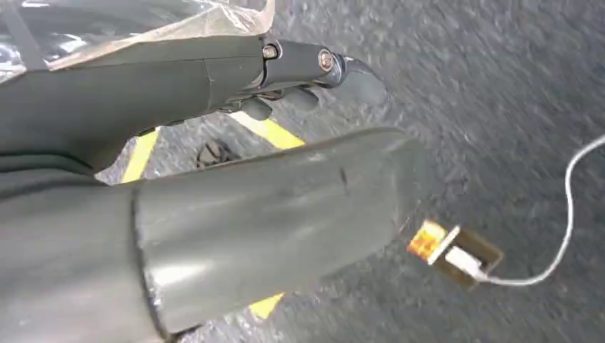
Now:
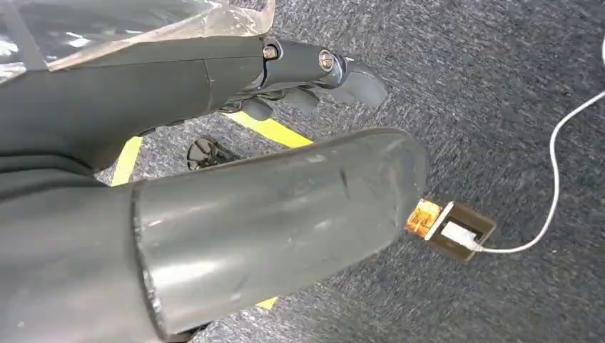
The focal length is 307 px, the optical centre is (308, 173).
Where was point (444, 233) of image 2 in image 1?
[448, 258]
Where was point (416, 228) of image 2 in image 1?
[419, 250]
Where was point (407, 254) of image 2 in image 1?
[408, 277]
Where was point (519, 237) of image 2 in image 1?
[528, 270]
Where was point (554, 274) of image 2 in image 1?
[564, 313]
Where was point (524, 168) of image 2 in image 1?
[537, 198]
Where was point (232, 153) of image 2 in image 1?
[241, 157]
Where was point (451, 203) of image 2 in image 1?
[457, 228]
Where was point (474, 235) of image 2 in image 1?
[479, 263]
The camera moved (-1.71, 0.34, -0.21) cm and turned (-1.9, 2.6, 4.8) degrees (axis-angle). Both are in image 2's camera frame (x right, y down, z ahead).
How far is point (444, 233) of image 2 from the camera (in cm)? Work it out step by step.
Same point in image 1: (448, 258)
Lens distortion: small
With the camera's turn undone = (448, 258) rotated by (1.9, -2.6, -4.8) degrees = (436, 235)
Disparity in x = 436 - 444 = -8 px, too small to triangulate
Depth by eye ≈ 68.0 cm
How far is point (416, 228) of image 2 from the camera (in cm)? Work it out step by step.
Same point in image 1: (419, 250)
Lens distortion: small
With the camera's turn undone = (419, 250) rotated by (1.9, -2.6, -4.8) degrees = (408, 229)
Disparity in x = 408 - 416 = -8 px, too small to triangulate
Depth by eye ≈ 69.1 cm
